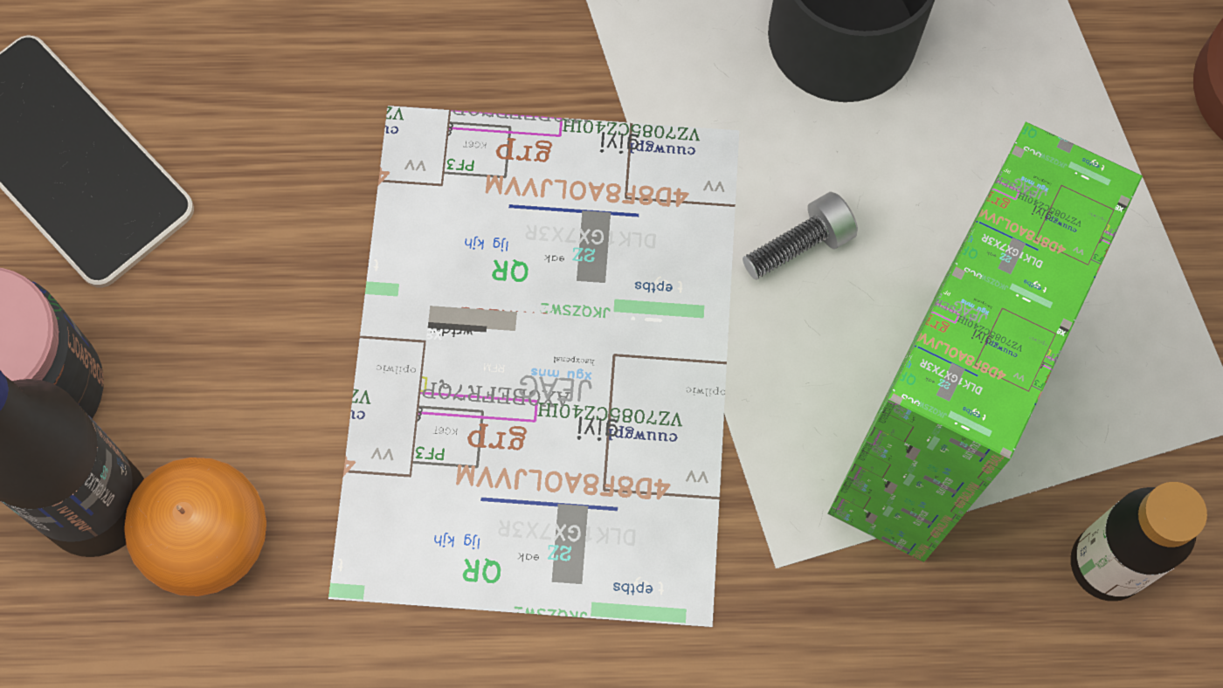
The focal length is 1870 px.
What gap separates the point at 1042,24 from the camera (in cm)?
113.6

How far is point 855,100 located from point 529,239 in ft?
0.70

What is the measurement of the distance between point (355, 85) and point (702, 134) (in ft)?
0.69

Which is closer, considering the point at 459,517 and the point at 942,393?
the point at 942,393

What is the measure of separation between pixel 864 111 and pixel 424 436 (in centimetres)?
32.6

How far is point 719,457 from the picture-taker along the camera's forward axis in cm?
104.8

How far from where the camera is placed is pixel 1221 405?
106.1 centimetres

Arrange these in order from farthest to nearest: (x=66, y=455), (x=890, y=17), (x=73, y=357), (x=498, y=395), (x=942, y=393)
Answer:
(x=890, y=17) > (x=498, y=395) > (x=73, y=357) > (x=66, y=455) > (x=942, y=393)

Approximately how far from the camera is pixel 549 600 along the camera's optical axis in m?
1.02

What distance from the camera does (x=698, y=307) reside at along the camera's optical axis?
107.5cm

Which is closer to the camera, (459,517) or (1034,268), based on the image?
(1034,268)

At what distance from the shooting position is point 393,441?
1.05 metres

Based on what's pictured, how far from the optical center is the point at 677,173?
1102 millimetres

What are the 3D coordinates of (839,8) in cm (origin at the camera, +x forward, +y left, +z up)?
(113.3, -13.9, 20.4)

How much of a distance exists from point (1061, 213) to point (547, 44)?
15.27 inches

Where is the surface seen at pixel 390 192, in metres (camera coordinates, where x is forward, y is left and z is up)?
(1.096, 0.129, 0.089)

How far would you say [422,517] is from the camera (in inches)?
40.74
